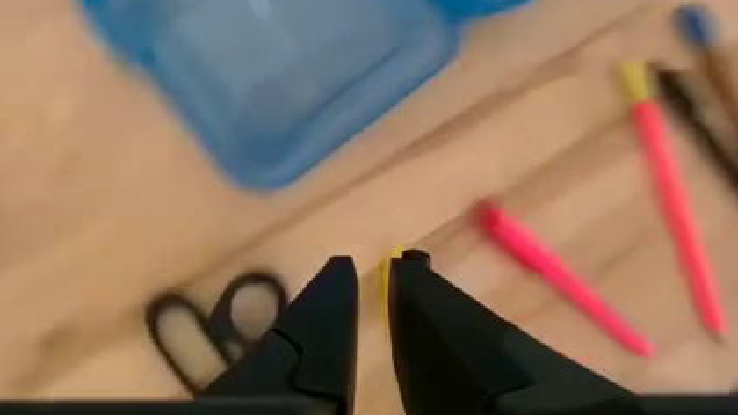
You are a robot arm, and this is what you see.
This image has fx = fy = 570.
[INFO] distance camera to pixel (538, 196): 302 mm
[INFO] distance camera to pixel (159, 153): 257 mm
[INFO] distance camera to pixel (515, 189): 299 mm
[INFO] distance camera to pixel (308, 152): 260 mm
